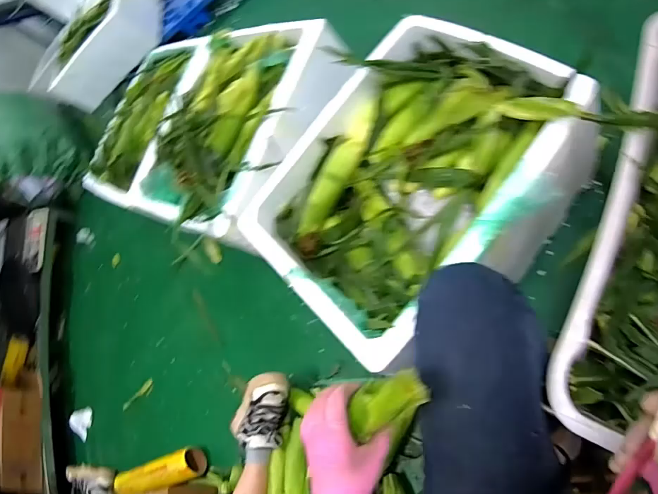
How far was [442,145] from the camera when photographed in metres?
0.733

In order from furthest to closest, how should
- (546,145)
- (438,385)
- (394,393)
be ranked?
1. (546,145)
2. (438,385)
3. (394,393)

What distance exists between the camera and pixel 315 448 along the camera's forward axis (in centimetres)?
44.1

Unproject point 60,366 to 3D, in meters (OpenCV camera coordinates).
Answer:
(-1.340, 0.601, 1.815)

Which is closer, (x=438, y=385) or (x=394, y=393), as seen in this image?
(x=394, y=393)

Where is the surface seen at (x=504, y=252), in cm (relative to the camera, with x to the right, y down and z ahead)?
(28.2, 0.8, 65.5)

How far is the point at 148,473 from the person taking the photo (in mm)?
1138

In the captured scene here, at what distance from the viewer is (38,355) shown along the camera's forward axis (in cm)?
163.2

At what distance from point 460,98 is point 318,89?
372 mm

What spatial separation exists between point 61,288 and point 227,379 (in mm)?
1387

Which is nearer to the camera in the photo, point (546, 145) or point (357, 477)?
point (357, 477)

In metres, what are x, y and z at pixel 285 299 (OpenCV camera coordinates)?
(-0.116, 0.140, 1.164)

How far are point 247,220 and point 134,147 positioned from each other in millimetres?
640

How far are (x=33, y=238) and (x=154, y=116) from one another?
3.981 ft

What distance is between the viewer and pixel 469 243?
61.2 cm

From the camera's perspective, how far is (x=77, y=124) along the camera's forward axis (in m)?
1.985

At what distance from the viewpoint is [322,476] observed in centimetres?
42.6

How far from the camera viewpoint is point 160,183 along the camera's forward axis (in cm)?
104.3

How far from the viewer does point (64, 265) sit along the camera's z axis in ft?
6.678

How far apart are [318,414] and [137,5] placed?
210.2cm

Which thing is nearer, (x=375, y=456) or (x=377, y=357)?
(x=375, y=456)

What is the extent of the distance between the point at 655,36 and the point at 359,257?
0.672 m

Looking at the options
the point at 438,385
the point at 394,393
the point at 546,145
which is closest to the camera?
the point at 394,393
